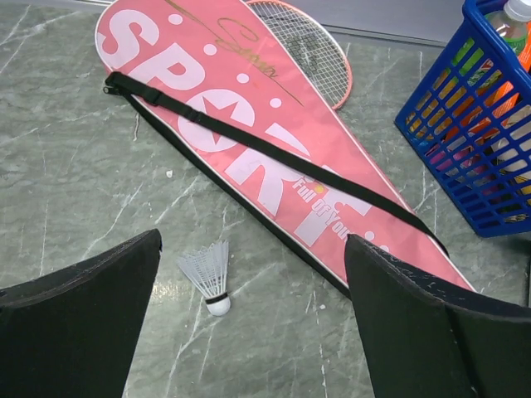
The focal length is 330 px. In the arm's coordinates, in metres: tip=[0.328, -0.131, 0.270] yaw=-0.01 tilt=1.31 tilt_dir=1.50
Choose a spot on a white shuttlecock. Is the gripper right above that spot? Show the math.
White shuttlecock: pixel (203, 265)
Where the gripper would land: (211, 300)
Gap right in the picture ≈ -0.010 m
Gap up in the picture ≈ 0.040 m
Picture right, in the arm's axes = (cos(yaw), sin(yaw)) = (cos(-0.01), sin(-0.01)) = (1.000, -0.010)
Picture up, in the arm's axes = (-sin(yaw), cos(yaw)) = (0.010, 1.000)
Move = gap right * picture right + gap up * picture up = -0.010 * (1.000, -0.010) + 0.040 * (0.010, 1.000) = (-0.010, 0.040) m
New position = tip + move = (0.328, -0.131) + (-0.010, 0.040) = (0.318, -0.091) m
Distance to move = sqrt((-0.010)^2 + 0.040^2) = 0.041 m
Lined up (within 0.02 m)? 0.041 >= 0.02, so no
